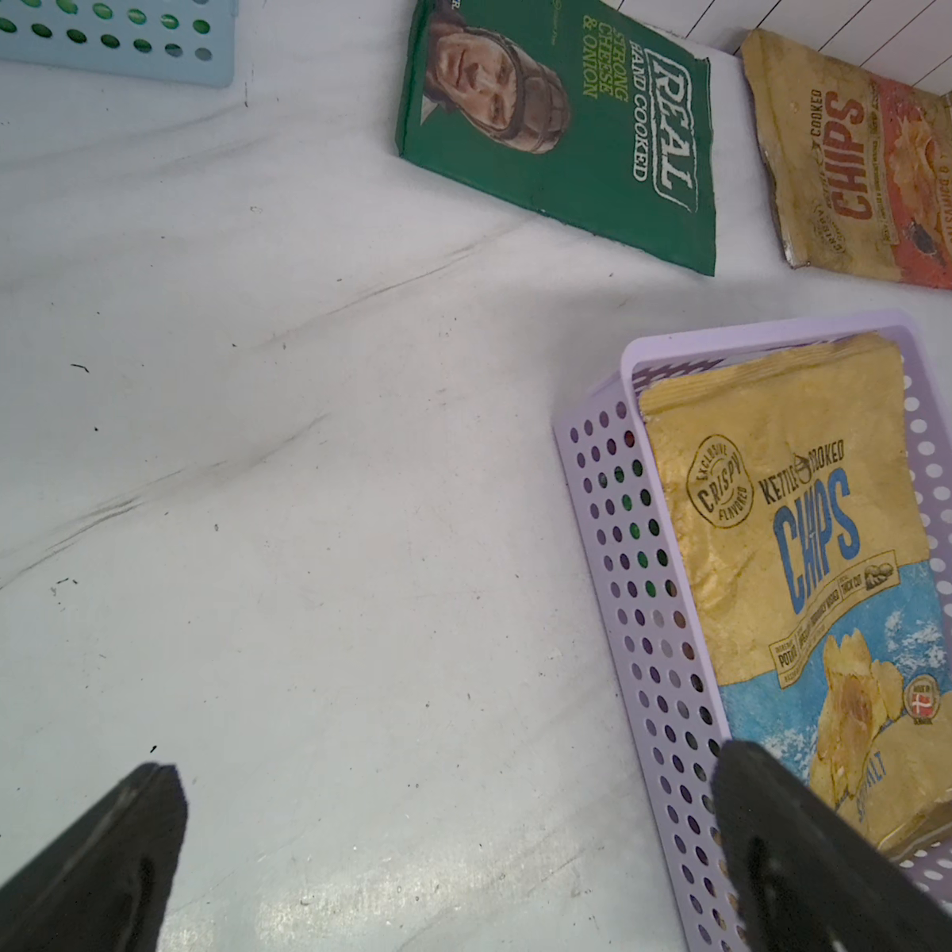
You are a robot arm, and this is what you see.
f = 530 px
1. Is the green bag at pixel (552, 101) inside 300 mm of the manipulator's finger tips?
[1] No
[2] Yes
1
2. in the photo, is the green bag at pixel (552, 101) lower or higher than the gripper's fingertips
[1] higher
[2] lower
1
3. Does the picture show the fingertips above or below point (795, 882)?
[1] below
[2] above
2
